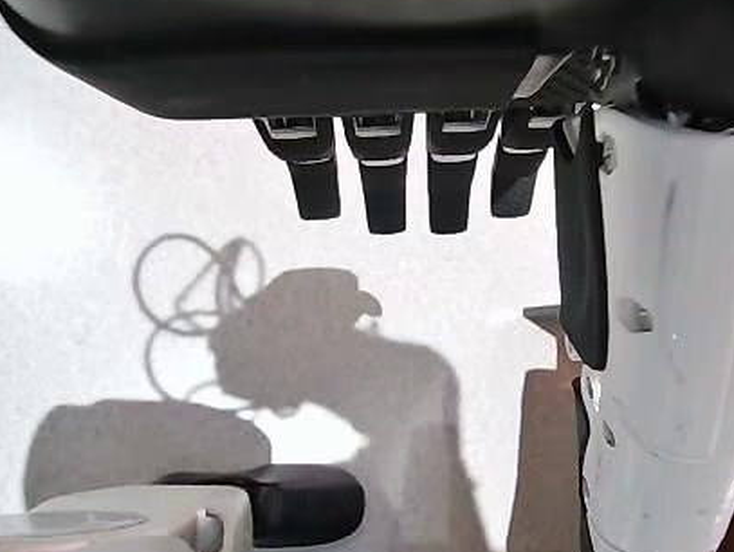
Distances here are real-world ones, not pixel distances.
- range pixel (190, 230) to pixel (170, 217): 0.021 m
- farther from camera (pixel (486, 296) vs pixel (273, 471)): pixel (486, 296)
- pixel (273, 471) to pixel (325, 489) straight line: 0.045 m
- measured depth of pixel (190, 230): 0.540 m
- camera-to-pixel (170, 217) distance: 0.541 m
- dist pixel (486, 296) to pixel (110, 303): 0.343 m
